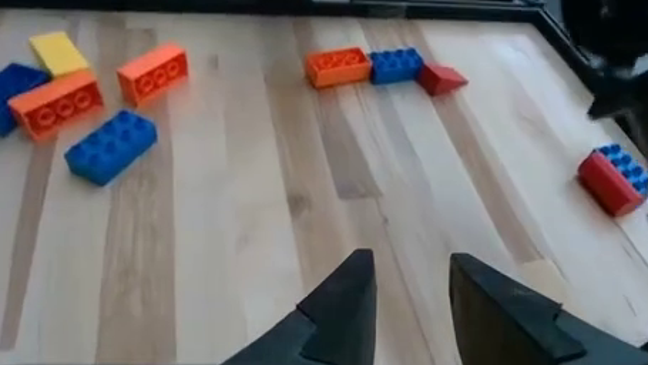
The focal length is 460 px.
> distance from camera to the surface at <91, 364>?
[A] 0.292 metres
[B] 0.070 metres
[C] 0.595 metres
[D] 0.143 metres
[A] 0.292 metres
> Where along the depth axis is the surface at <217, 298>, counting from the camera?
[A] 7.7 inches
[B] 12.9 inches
[B] 12.9 inches
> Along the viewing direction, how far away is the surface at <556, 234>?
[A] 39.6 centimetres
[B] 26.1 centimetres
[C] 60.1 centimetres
[A] 39.6 centimetres
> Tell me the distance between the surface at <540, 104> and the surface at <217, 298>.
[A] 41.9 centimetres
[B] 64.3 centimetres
[A] 41.9 centimetres
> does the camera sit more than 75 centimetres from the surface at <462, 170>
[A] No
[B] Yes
[A] No
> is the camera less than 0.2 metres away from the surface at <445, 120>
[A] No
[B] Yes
[A] No
